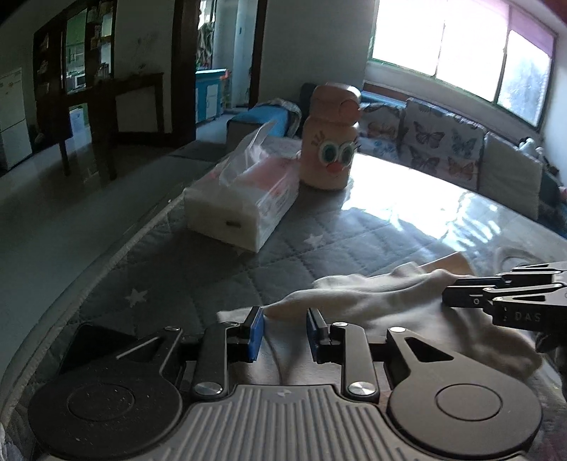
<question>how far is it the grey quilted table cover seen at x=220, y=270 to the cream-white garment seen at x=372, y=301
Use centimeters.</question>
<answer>The distance is about 13.9 centimeters.</answer>
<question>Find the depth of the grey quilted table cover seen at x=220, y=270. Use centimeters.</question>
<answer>It's 24.3 centimeters away.</answer>
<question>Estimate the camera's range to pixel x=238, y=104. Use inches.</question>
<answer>It's about 138.0 inches away.</answer>
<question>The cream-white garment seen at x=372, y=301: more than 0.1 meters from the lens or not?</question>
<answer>yes</answer>
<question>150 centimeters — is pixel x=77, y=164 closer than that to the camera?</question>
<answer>no</answer>
